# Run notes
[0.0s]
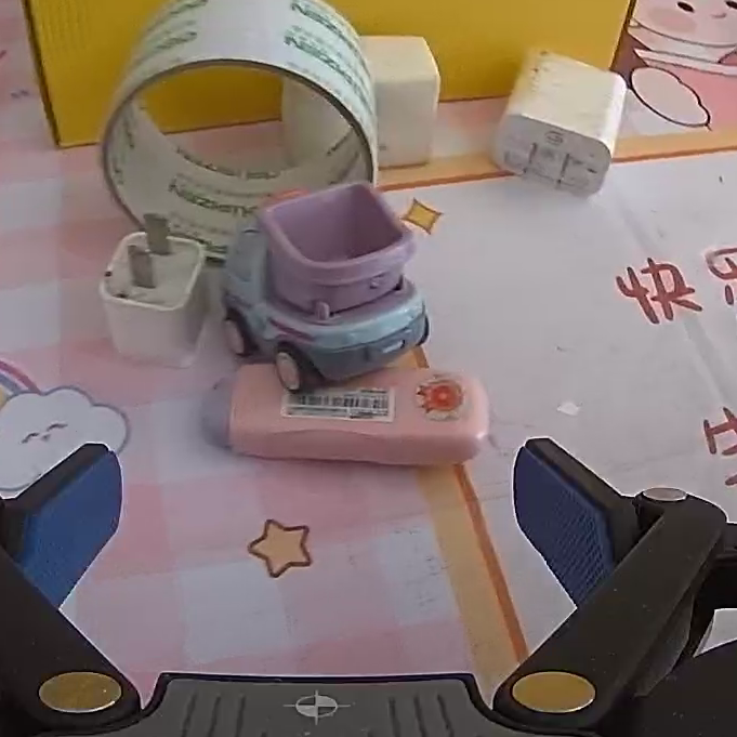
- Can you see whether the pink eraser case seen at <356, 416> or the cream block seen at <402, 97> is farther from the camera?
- The cream block
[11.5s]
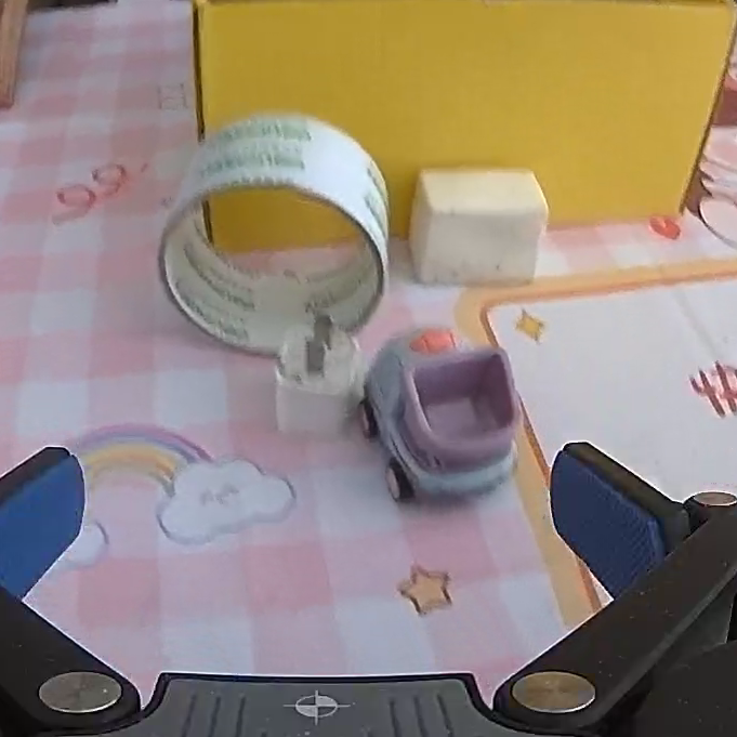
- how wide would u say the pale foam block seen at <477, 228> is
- 2.3 inches
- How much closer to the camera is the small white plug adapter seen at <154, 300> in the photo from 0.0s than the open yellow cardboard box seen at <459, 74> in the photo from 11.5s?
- 3.8 inches
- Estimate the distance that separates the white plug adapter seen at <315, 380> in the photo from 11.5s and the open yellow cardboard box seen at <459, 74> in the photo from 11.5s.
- 5.4 inches
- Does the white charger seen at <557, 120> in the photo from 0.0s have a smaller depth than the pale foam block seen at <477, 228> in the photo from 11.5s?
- Yes
